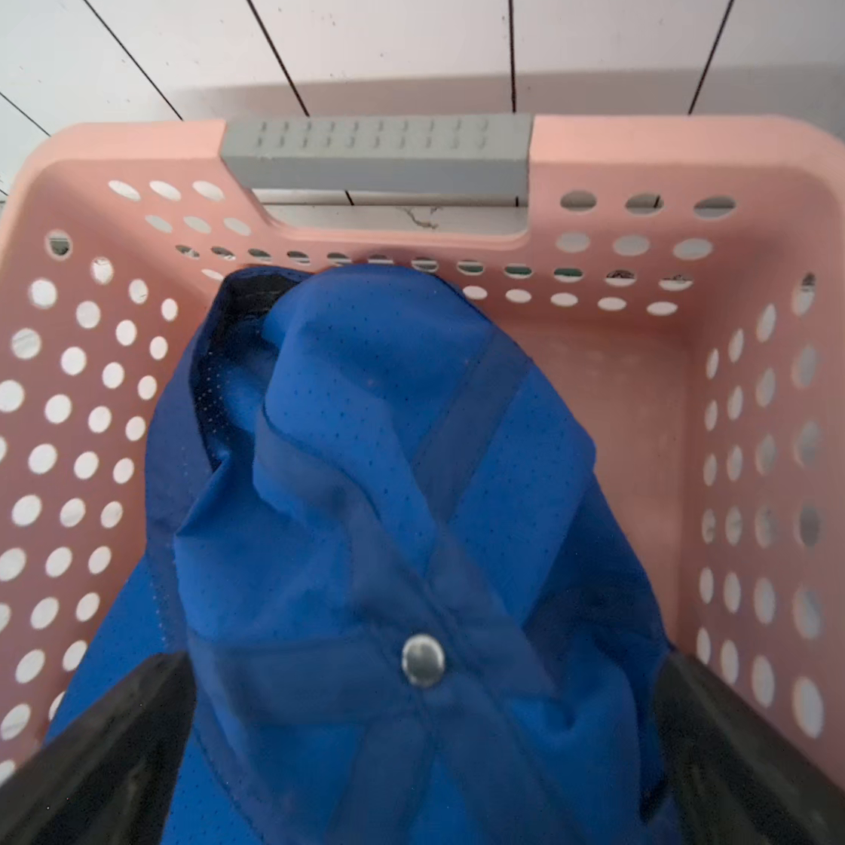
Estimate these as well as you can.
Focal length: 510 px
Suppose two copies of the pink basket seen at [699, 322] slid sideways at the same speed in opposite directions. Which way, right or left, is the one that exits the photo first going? right
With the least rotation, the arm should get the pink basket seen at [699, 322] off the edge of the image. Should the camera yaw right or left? left
